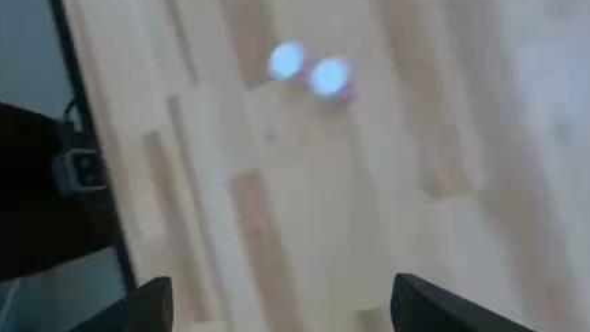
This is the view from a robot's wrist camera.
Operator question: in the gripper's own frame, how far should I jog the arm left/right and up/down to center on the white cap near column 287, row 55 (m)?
0.024 right and 0.053 up

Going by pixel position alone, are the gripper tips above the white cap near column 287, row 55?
No.

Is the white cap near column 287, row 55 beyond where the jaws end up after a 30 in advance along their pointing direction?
No.

